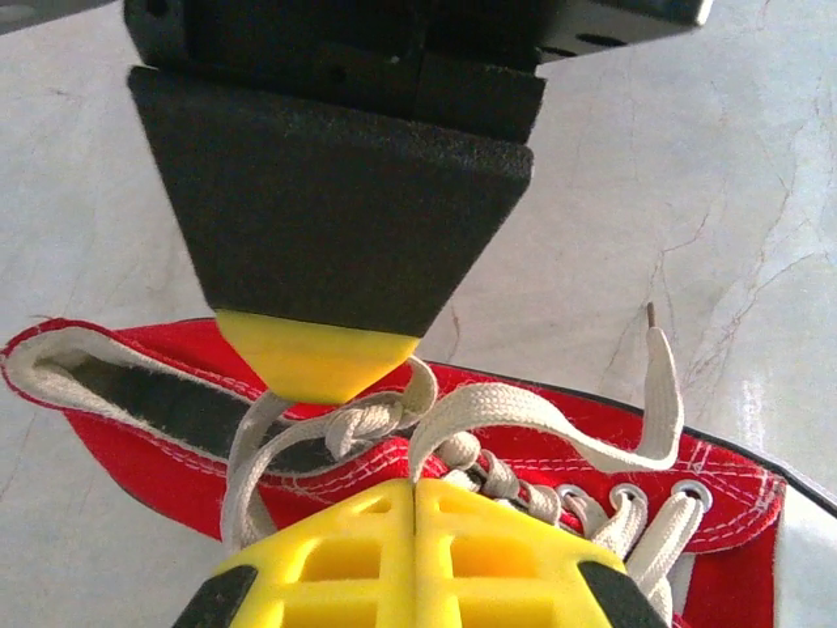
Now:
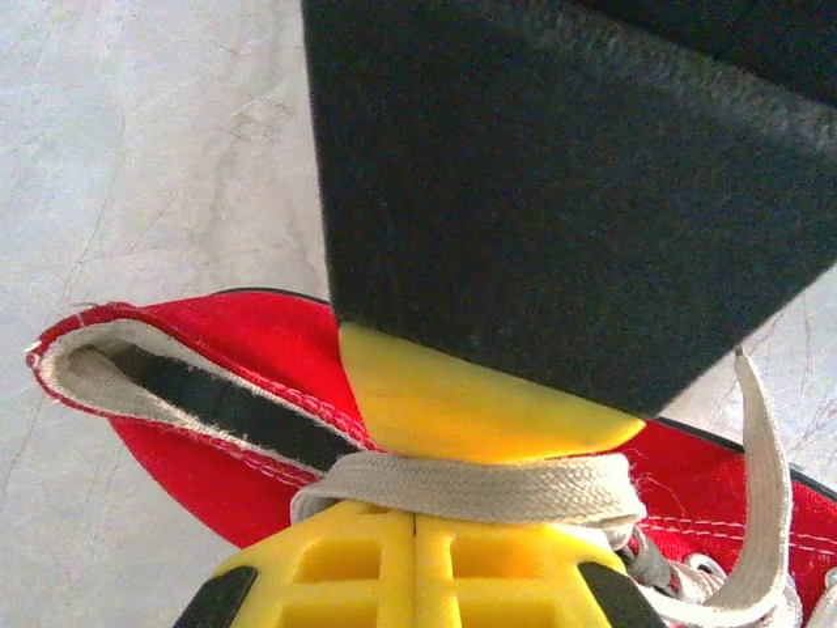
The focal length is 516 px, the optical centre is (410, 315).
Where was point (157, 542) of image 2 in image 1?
[124, 552]
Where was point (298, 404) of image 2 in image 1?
[218, 383]
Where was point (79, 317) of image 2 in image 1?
[37, 327]
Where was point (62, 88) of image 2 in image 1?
[44, 189]
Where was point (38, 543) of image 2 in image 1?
[19, 566]
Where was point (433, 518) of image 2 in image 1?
moved
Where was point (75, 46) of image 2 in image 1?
[55, 157]
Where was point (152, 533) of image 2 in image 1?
[119, 544]
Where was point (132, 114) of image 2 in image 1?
[101, 203]
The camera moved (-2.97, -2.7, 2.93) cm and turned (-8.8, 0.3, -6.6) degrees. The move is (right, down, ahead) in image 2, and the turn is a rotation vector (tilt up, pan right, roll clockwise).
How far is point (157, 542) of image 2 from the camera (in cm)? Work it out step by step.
Same point in image 1: (124, 552)
Lens distortion: small
With the camera's turn undone = (124, 552) rotated by (8.8, -0.3, 6.6) degrees = (115, 430)
Parallax in y = 430 - 542 = -112 px
Pixels from centre = 430 - 315 = 115 px
Depth = (focal length × move down - pixels from centre × move ahead) / parallax = (516 × (-2.7) - 115 × 2.93) / (-112) = (-1393.2 - 336.95) / (-112) = -1730.15 / (-112) = 15.4 cm
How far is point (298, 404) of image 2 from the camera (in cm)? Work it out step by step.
Same point in image 1: (218, 383)
Lens distortion: small
With the camera's turn undone = (218, 383) rotated by (8.8, -0.3, 6.6) degrees = (214, 281)
Parallax in y = 281 - 404 = -123 px
Pixels from centre = 281 - 315 = -34 px
Depth = (focal length × move down - pixels from centre × move ahead) / parallax = (516 × (-2.7) - (-34) × 2.93) / (-123) = (-1393.2 - (-99.62)) / (-123) = -1293.58 / (-123) = 10.5 cm
